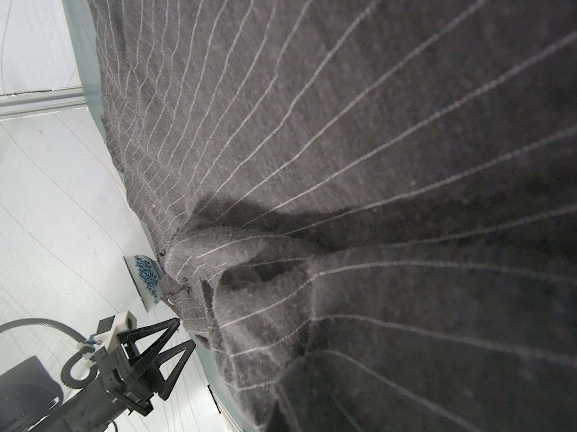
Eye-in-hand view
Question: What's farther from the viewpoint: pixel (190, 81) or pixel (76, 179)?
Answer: Pixel (76, 179) is further.

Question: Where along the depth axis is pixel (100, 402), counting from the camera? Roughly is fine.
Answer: Maybe 35 cm.

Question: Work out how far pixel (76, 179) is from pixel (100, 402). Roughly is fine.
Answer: roughly 50 cm

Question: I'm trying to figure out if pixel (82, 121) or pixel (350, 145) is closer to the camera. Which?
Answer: Pixel (350, 145).

